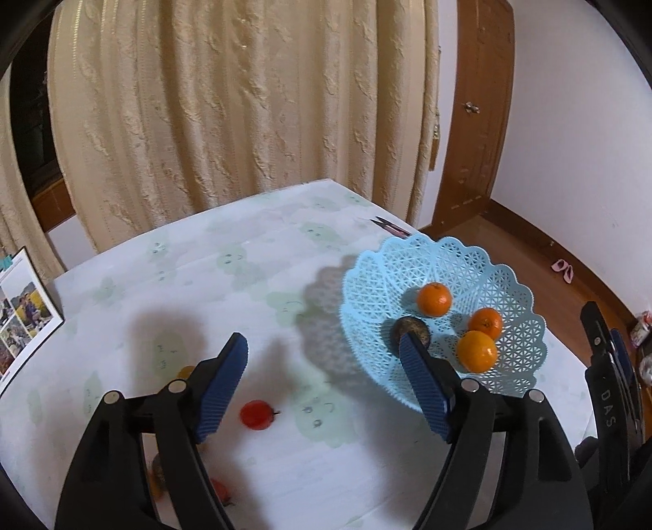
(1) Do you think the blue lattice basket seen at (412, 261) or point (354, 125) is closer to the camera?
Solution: The nearer one is the blue lattice basket seen at (412, 261).
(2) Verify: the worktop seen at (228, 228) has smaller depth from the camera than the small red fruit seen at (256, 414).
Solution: nope
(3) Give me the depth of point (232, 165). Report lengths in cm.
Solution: 62.9 centimeters or so.
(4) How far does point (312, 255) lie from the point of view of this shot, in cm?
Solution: Close to 34.3 centimeters.
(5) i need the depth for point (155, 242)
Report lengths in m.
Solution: About 0.359 meters from the camera.
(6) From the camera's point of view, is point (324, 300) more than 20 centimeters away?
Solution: yep
